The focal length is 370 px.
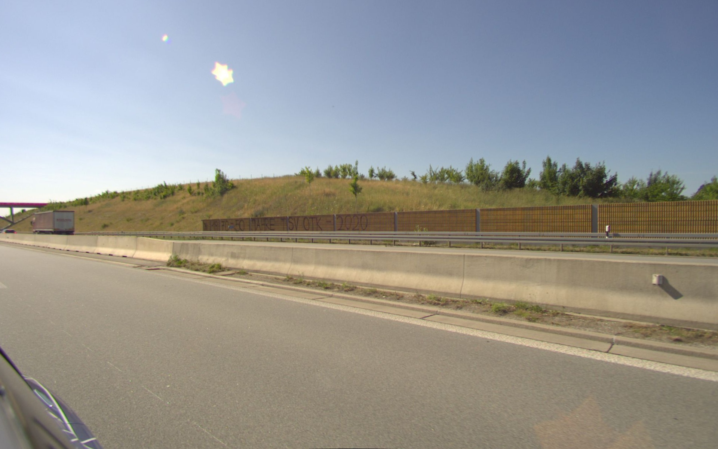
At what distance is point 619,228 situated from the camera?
17968 millimetres

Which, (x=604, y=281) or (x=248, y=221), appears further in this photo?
(x=248, y=221)

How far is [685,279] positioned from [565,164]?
42307mm

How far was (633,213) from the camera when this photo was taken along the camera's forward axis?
57.7ft

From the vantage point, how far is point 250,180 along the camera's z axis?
68.0 meters

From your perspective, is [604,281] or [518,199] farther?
[518,199]

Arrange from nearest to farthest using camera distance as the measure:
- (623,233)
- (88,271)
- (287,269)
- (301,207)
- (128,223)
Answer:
(287,269), (88,271), (623,233), (301,207), (128,223)

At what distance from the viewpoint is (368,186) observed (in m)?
49.7

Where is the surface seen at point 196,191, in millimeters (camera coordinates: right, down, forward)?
(-32306, -6399, 76766)

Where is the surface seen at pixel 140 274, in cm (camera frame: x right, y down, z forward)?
(-683, 160, 1195)

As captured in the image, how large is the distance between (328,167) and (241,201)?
1537 centimetres

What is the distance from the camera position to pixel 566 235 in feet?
59.2

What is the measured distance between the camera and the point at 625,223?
17769mm

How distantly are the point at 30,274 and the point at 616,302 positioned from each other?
15820 mm

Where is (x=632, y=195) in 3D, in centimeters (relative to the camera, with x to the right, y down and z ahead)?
(3174, -301, 4250)

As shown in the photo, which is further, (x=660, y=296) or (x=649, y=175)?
(x=649, y=175)

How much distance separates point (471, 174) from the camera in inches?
1961

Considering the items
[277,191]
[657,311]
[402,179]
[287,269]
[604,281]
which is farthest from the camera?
[402,179]

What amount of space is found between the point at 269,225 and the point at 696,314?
33.6 meters

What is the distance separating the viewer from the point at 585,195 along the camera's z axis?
36.4 meters

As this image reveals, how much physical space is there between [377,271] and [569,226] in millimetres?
15247

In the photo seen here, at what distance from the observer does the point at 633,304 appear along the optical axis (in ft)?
17.5

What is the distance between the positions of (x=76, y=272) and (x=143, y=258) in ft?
13.3
